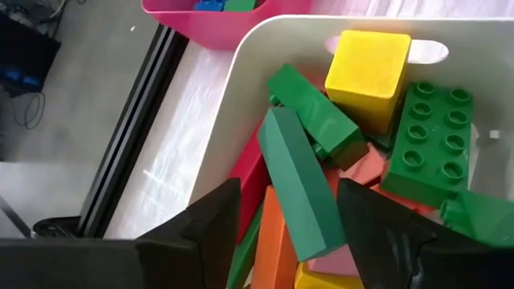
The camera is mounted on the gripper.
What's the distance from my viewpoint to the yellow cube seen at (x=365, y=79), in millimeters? 114mm
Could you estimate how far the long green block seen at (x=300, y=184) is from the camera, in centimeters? 11.5cm
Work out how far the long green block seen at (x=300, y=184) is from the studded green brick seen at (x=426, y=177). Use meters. 0.056m
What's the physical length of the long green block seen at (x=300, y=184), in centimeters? 7.3cm
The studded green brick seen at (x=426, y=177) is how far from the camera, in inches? 4.5in
